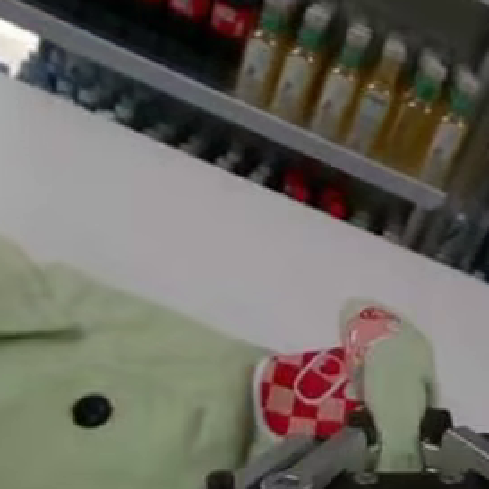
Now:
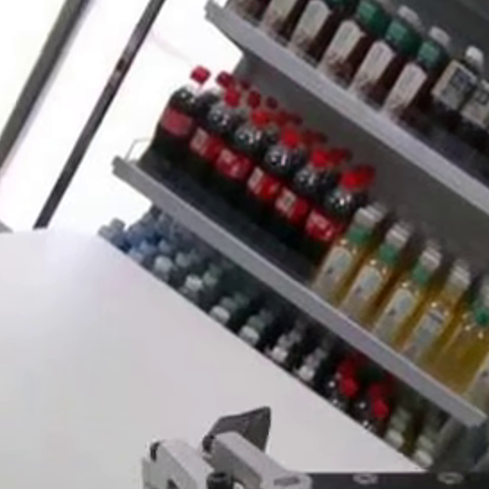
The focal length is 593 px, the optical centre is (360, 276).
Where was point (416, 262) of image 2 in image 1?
[344, 41]
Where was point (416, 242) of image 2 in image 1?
[340, 20]
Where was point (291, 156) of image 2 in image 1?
out of view
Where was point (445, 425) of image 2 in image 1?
[408, 216]
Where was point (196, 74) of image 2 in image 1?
out of view
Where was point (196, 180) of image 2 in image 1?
out of view
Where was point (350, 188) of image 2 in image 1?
out of view
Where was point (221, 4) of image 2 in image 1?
out of view
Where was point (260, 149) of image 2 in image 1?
out of view
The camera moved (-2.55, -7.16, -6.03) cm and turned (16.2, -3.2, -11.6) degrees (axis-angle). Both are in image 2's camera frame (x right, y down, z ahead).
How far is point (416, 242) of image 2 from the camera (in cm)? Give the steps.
Same point in image 1: (340, 20)
Lens distortion: small
With the camera's turn undone = (340, 20) rotated by (-16.2, 3.2, 11.6) degrees = (405, 205)
Shift in y = 205 − 242 = -37 px
Pixels from centre = 205 − 276 = -71 px
Depth = (focal length × move down − pixels from centre × move ahead) ÷ shift = (593 × (-7.16) − (-71) × (-6.03)) ÷ (-37) = (-4245.88 − 428.13) ÷ (-37) = -4674.01 ÷ (-37) = 126.3 cm
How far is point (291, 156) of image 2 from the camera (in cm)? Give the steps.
Same point in image 1: out of view, so can't triangulate
Depth ≈ 114.9 cm
